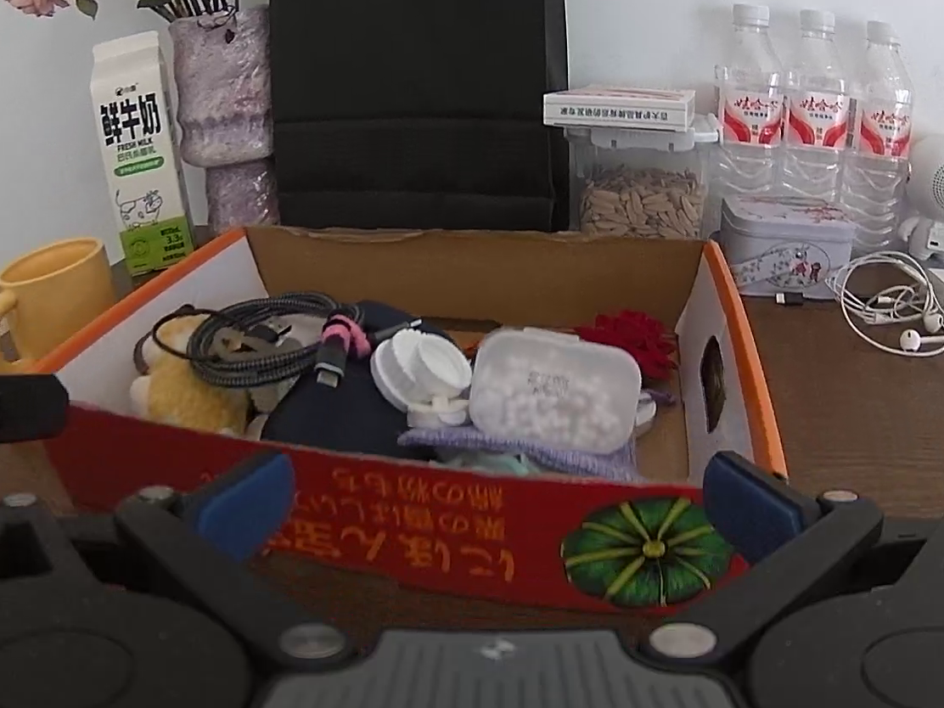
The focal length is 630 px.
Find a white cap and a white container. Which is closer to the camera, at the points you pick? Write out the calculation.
White cap: at (746, 13), depth ≈ 46.7 cm
White container: at (553, 389), depth ≈ 23.3 cm
Compare the depths: 23.3 < 46.7
Closer: white container
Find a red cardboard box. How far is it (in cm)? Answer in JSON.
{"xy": [534, 542], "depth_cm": 20.0}
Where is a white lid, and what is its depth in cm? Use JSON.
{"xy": [812, 220], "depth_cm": 44.0}
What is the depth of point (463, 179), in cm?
50.7
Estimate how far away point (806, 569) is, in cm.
6.7
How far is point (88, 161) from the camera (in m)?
0.72
